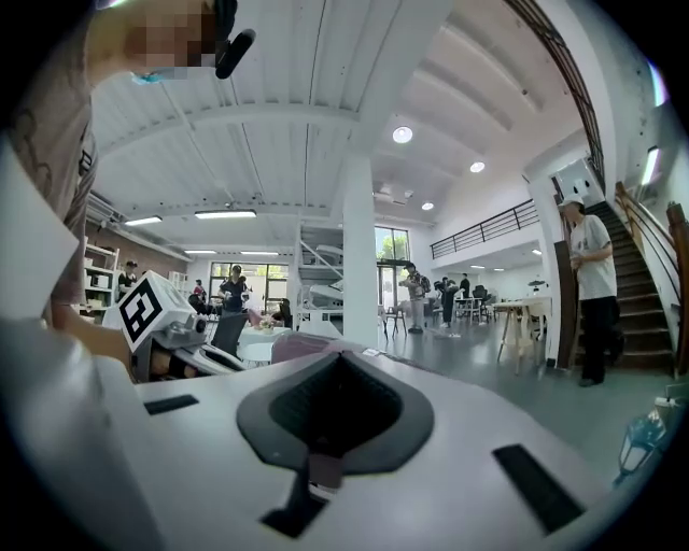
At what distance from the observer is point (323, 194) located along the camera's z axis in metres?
2.716

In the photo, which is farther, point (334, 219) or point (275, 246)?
point (275, 246)

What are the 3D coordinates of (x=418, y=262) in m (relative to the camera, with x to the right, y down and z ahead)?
(3.396, -0.489, 7.059)

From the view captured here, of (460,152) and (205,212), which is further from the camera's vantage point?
(460,152)

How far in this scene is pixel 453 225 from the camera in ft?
20.271

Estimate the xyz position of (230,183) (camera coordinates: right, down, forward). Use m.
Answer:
(-1.862, -1.471, 2.160)

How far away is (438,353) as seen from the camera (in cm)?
222.9

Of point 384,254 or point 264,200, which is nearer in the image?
point 264,200

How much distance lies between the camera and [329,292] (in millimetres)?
1575

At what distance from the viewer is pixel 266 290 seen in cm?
534.9

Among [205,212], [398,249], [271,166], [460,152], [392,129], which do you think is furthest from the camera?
[398,249]

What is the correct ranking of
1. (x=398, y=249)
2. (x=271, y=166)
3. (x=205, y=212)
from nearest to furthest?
(x=271, y=166), (x=205, y=212), (x=398, y=249)

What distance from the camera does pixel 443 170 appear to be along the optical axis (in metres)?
5.238

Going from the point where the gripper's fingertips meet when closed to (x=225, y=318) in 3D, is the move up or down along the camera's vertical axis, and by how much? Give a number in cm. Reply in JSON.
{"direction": "down", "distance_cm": 31.9}

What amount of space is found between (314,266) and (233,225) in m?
3.443

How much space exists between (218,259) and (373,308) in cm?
572.4

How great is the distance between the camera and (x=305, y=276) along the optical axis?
207.6 centimetres

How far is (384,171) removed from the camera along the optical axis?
5432 mm

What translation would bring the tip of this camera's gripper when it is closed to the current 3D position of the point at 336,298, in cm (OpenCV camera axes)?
(-6.8, 20.0, 146.0)

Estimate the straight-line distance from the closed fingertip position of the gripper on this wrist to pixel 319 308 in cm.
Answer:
144.0

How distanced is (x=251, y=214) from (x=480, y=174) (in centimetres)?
787.4

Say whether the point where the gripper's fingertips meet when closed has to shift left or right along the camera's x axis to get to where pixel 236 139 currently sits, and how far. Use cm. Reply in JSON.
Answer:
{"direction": "left", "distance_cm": 128.2}

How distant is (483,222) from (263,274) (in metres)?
8.291

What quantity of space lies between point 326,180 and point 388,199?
4.622 m

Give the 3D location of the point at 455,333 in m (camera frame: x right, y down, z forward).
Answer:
(2.596, 1.405, 3.216)

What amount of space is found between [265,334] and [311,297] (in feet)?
3.485

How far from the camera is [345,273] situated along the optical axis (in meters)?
1.471
